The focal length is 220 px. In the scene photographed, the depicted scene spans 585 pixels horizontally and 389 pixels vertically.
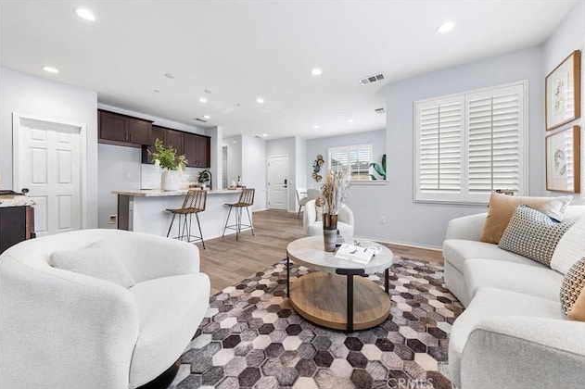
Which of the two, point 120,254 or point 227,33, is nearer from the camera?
point 120,254

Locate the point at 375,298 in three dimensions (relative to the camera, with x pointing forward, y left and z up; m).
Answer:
(1.82, -0.67, -0.86)

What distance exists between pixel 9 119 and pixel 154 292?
4.11 metres

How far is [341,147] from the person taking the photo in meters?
7.67

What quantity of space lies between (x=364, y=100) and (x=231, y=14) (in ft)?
10.1

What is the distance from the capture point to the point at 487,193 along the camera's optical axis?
300cm

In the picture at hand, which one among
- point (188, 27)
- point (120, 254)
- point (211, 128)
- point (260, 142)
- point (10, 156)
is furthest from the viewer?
point (260, 142)

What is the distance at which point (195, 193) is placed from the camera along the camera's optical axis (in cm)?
359

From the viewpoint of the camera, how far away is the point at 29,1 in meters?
1.98

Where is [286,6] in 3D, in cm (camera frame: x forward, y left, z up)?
(205, 5, 173)

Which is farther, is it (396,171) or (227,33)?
(396,171)

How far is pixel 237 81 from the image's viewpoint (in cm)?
360

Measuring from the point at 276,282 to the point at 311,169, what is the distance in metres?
6.26

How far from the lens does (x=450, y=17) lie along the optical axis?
2193 millimetres

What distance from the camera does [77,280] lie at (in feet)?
2.74

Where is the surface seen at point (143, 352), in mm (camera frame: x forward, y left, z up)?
(876, 587, -622)

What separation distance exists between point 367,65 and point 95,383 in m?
3.80

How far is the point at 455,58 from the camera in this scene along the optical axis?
2.94 m

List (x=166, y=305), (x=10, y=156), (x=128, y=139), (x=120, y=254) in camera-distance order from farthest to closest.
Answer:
(x=128, y=139), (x=10, y=156), (x=120, y=254), (x=166, y=305)

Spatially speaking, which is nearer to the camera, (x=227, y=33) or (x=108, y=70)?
(x=227, y=33)

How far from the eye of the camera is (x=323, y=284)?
204cm

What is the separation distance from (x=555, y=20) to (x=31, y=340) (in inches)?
179

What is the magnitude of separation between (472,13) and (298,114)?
11.7ft
